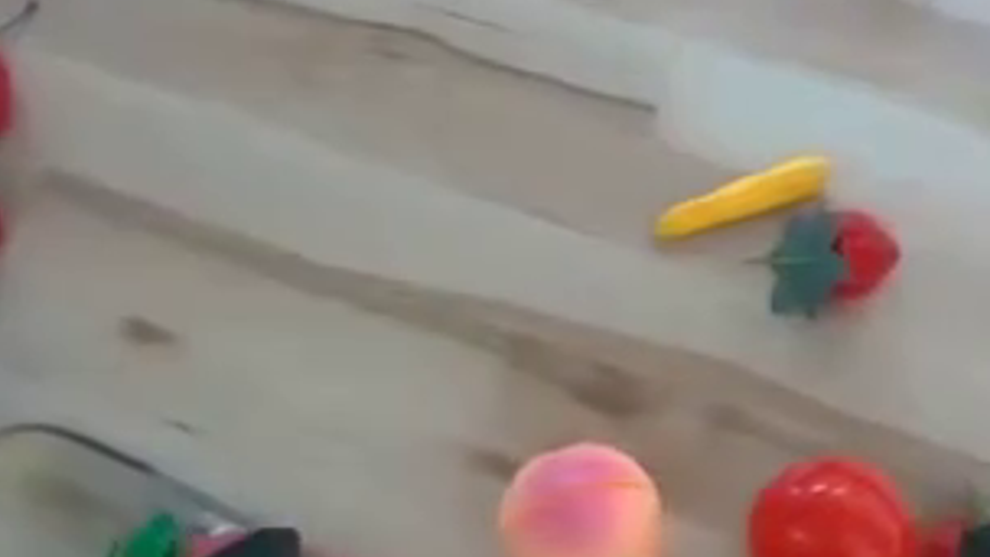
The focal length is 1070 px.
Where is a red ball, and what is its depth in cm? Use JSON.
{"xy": [828, 542], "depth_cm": 33.3}
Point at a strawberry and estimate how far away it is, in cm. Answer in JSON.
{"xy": [851, 245], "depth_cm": 35.9}
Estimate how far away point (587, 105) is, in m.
0.410
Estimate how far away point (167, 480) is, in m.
0.389
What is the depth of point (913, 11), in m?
0.410
